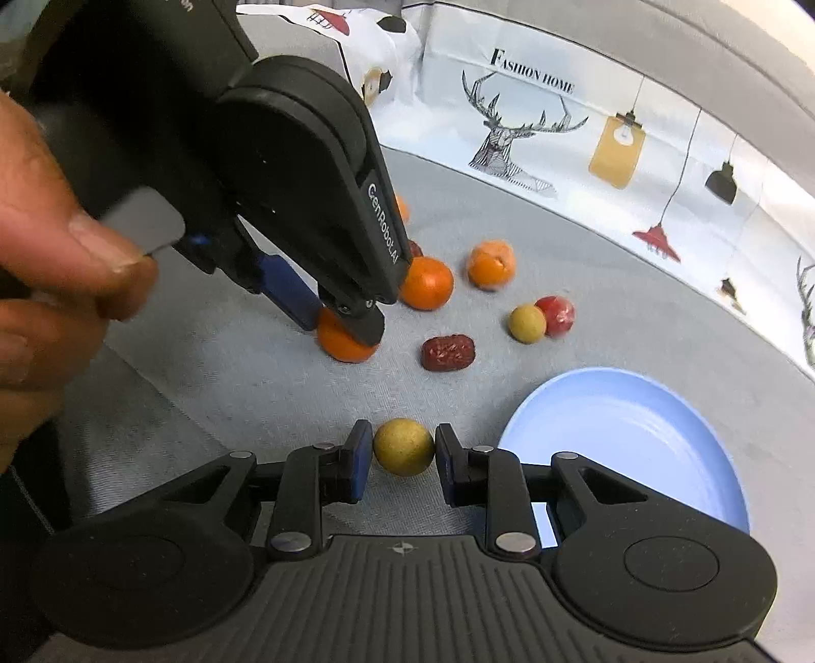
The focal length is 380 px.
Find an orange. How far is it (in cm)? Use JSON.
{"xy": [428, 284], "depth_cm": 24.7}
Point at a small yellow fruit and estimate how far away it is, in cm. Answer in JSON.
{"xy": [403, 442], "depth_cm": 13.3}
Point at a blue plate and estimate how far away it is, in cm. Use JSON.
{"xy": [621, 419], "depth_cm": 21.9}
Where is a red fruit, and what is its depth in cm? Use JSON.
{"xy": [559, 311], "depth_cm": 26.2}
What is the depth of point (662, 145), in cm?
39.3
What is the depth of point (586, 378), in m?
0.215
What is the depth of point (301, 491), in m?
0.075
